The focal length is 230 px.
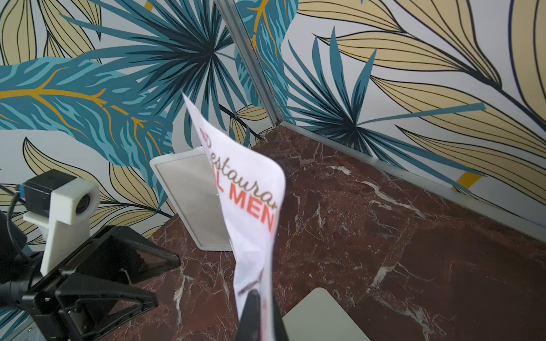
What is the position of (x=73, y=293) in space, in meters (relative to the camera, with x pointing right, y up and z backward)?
(-0.173, -0.099, -0.191)

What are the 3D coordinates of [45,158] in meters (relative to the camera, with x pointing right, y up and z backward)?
(-0.509, 0.025, -0.485)

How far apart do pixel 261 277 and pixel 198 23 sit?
2.085 feet

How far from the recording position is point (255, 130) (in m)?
0.777

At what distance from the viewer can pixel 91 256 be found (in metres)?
0.224

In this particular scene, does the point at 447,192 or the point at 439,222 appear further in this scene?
the point at 447,192

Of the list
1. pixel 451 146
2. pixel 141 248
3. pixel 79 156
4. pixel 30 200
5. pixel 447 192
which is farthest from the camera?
pixel 79 156

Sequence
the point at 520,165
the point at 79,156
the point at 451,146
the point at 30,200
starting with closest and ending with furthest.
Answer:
the point at 30,200, the point at 520,165, the point at 451,146, the point at 79,156

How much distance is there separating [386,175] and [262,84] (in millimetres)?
427

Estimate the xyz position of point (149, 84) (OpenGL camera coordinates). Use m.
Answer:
(-0.304, 0.197, -0.551)

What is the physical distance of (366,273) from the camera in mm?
363

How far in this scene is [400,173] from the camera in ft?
1.523

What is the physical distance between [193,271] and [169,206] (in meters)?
0.274

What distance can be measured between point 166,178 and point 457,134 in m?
0.479

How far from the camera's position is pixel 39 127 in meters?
0.460

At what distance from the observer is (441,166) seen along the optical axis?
1.332 feet

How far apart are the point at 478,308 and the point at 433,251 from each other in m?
0.073

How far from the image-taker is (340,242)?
40.9cm

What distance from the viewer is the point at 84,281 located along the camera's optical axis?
20.0cm

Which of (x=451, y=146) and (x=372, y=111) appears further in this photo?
(x=372, y=111)

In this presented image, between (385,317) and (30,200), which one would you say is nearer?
(30,200)

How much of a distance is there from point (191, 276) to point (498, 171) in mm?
546

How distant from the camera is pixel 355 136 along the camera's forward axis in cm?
53.2
